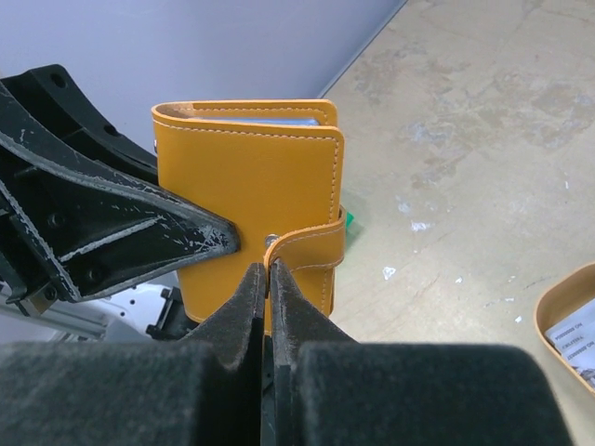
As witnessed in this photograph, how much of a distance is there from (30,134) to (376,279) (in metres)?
0.44

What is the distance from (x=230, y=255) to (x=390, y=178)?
0.45 metres

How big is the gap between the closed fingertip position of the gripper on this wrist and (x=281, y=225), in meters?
0.02

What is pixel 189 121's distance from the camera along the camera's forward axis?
0.496 feet

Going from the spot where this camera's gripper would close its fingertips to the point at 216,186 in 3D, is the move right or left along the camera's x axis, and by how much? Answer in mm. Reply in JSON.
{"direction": "left", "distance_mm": 22}

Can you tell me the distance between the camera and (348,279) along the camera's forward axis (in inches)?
21.44

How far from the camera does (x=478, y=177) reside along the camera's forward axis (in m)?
0.51

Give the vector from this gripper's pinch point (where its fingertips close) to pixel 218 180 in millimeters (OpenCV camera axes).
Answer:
(-20, -34, 10)

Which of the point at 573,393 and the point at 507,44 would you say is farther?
the point at 507,44

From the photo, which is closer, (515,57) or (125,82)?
(515,57)

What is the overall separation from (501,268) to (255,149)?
1.270 feet

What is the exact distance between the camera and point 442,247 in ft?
1.62

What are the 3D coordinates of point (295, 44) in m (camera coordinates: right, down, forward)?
(-0.006, -0.320, 0.728)

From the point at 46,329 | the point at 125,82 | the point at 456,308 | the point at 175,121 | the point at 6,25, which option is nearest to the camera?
the point at 175,121

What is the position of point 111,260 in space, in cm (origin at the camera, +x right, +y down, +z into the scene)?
(-8.5, 1.7, 17.8)

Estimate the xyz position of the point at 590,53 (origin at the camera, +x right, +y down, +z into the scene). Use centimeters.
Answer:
(34.9, -20.2, 50.2)

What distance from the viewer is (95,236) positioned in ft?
0.56

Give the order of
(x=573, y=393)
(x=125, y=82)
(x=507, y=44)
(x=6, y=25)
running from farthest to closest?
(x=125, y=82), (x=507, y=44), (x=6, y=25), (x=573, y=393)

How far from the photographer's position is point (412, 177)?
1.841 ft

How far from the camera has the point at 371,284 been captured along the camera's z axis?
0.52 metres

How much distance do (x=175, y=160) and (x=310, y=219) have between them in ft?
0.19

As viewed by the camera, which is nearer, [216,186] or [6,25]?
[216,186]

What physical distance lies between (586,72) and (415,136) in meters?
0.20

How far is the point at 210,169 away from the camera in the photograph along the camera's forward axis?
158 mm

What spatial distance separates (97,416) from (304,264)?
0.435 ft

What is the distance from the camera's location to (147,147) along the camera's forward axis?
2.243 ft

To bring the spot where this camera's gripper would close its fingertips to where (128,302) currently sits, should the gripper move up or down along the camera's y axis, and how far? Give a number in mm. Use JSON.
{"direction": "down", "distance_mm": 78}
